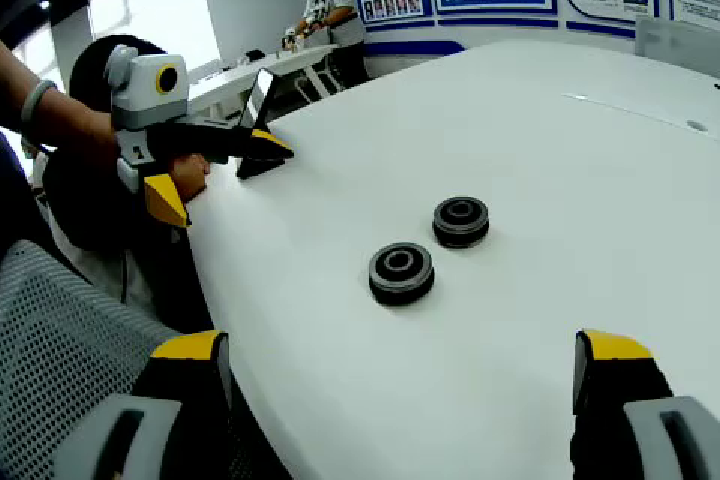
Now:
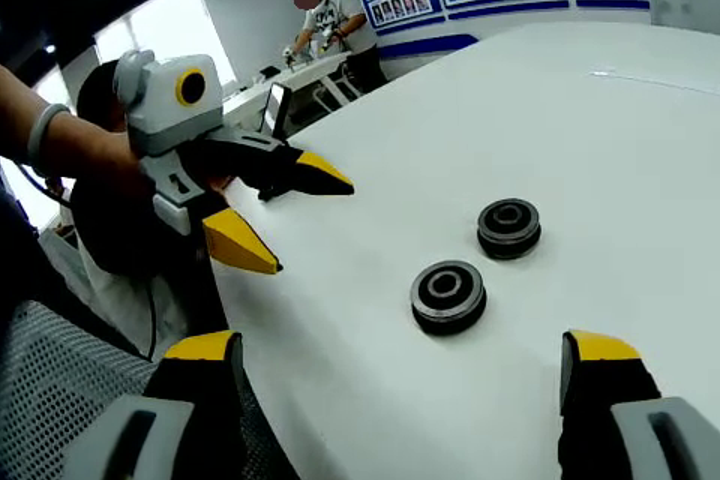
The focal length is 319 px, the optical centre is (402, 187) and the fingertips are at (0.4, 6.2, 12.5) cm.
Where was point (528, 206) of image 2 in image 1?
[480, 203]
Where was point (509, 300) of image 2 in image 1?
[457, 282]
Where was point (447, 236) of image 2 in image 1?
[405, 223]
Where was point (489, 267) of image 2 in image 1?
[440, 252]
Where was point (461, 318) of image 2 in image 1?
[410, 290]
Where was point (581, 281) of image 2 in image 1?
[521, 271]
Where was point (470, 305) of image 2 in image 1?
[418, 279]
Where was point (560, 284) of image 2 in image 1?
[502, 272]
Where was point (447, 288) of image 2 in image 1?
[401, 264]
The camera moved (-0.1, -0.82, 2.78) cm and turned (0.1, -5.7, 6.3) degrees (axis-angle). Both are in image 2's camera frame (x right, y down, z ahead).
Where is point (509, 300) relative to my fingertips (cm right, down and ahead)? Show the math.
Match in image 1: (457, 282)
Lens distortion: too large to triangulate
Estimated depth ~ 16.9 cm
Right of the camera ~ 6.2 cm
Down from the camera ~ 6.5 cm
From the fingertips = (right, down, depth) - fingertips = (6.2, 6.5, 16.9) - (0.4, 6.2, 12.5) = (5.8, 0.3, 4.4) cm
Between the fingers? no
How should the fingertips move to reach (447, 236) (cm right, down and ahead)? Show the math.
Match in image 1: (405, 223)
Lens distortion: small
Corrected for the turn = (405, 223) rotated by (-0.1, 5.7, -6.3) degrees = (441, 221)
Disparity in y = 221 - 236 = -15 px
Pixels from centre = 221 - 187 = 34 px
Depth = (focal length * move down - pixels from centre * move ahead) / disparity = (319 * (-0.82) - 34 * 2.78) / (-15) = (-261.58 - 94.52) / (-15) = -356.1 / (-15) = 23.7 cm
Right of the camera = (x - centre x) * depth / focal length = (447 - 402) * 23.7 / 319 = 3.3 cm
Down from the camera = (y - centre y) * depth / focal length = (236 - 187) * 23.7 / 319 = 3.6 cm
From the fingertips = (right, down, depth) - fingertips = (3.3, 3.6, 23.7) - (0.4, 6.2, 12.5) = (2.9, -2.6, 11.2) cm
Between the fingers? no
